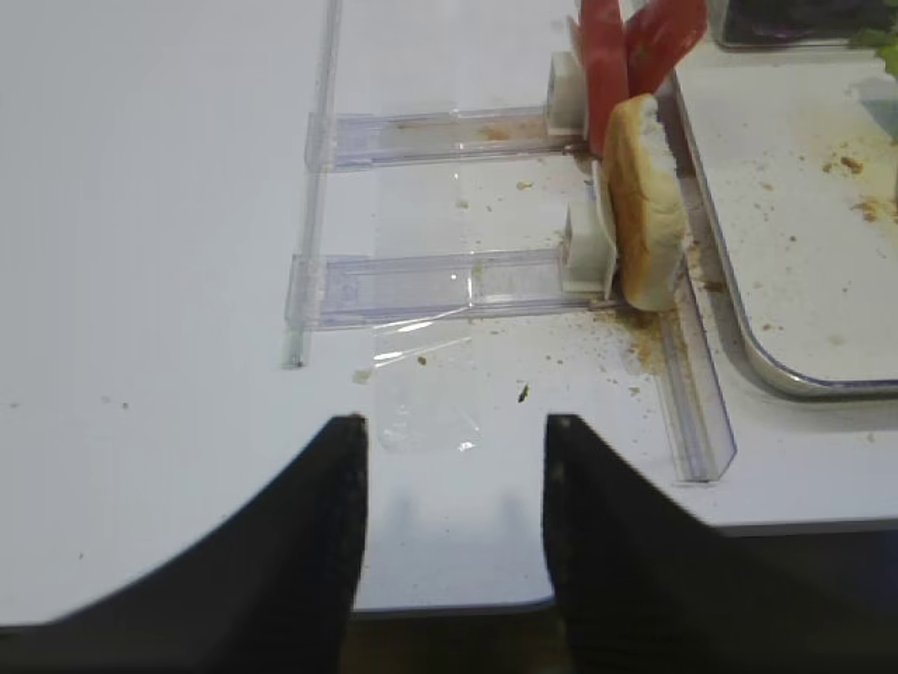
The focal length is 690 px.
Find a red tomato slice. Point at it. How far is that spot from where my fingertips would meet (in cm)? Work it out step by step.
Where the fingertips would meet: pixel (456, 463), depth ≈ 12.1 cm
Red tomato slice: pixel (604, 55), depth ≈ 31.7 cm
Forward = object depth - fingertip depth = 31.7 - 12.1 = 19.6 cm
Right of the fingertips ≈ 6.9 cm
Down from the fingertips ≈ -14.2 cm
Total distance = sqrt(forward^2 + right^2 + down^2) = sqrt(19.6^2 + 6.9^2 + (-14.2)^2) = 25.2 cm
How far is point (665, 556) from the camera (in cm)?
7.3
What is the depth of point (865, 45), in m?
0.401
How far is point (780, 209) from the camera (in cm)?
34.1
